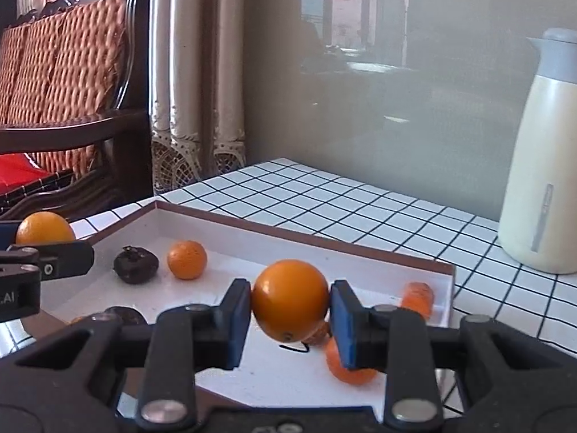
### Setting something down next to the small dimpled mandarin located at (185, 256) but not between the cream thermos jug and the small dimpled mandarin located at (185, 256), which side of the small dimpled mandarin located at (185, 256) should it go, right or left?
left

### If I tell you to grab whichever is farther left in the image, which do you take, the cream thermos jug or the small dimpled mandarin located at (185, 256)?
the small dimpled mandarin

### If you crop this photo a little at a time from the top edge, which of the cream thermos jug or the small dimpled mandarin located at (185, 256) gets cut off first?
the cream thermos jug

